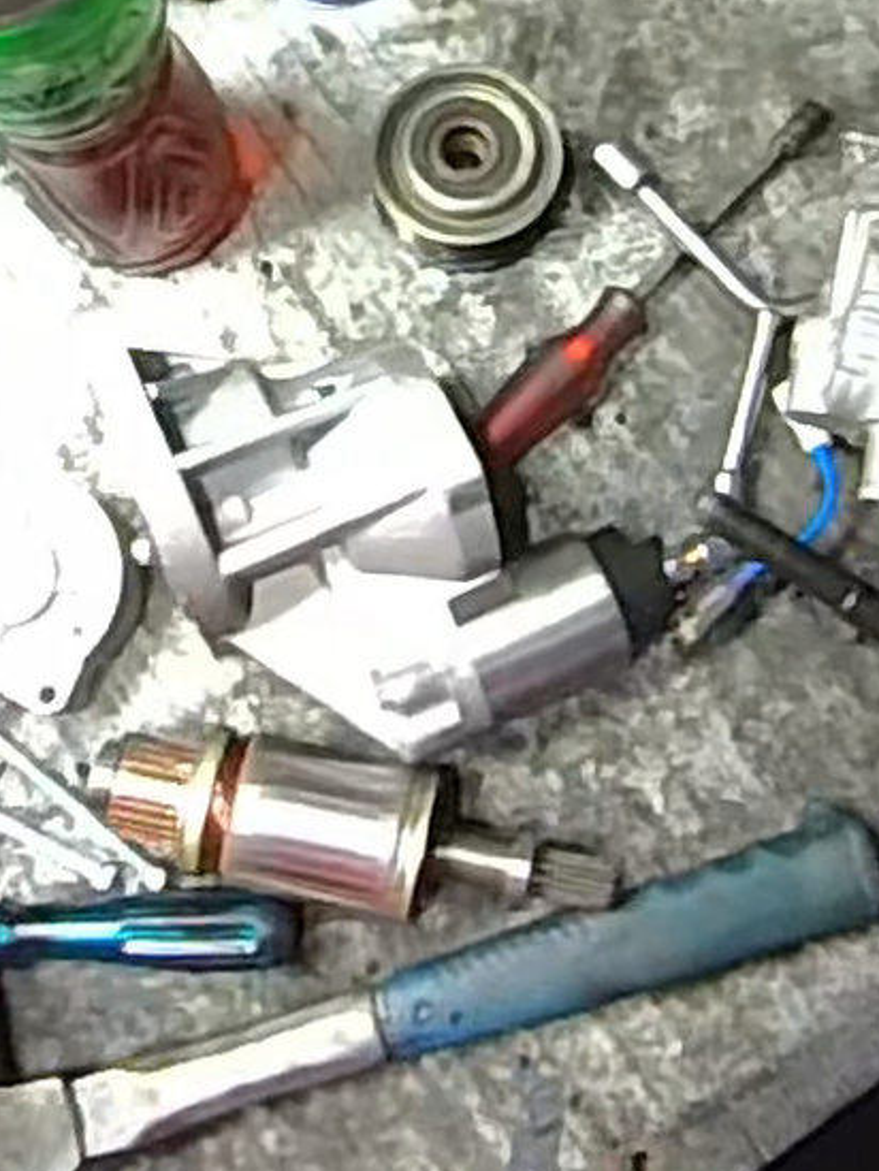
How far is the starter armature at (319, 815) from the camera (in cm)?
52.3
